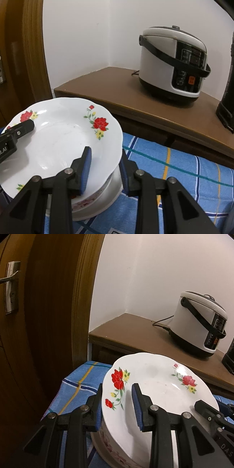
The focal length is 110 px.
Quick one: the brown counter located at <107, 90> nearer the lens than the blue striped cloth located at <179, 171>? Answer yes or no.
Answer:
No.
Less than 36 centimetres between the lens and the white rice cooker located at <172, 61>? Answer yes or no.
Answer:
Yes.
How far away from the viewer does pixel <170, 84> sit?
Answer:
Approx. 23.5 centimetres.
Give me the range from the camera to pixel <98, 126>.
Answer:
Approx. 15.2 centimetres.
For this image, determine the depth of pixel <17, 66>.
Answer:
Approx. 21.2 centimetres.
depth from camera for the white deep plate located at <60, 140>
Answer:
Approx. 14.1 centimetres.
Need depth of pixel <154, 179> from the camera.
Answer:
Approx. 7.2 centimetres.
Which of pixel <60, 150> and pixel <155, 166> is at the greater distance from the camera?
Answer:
Pixel <155, 166>.
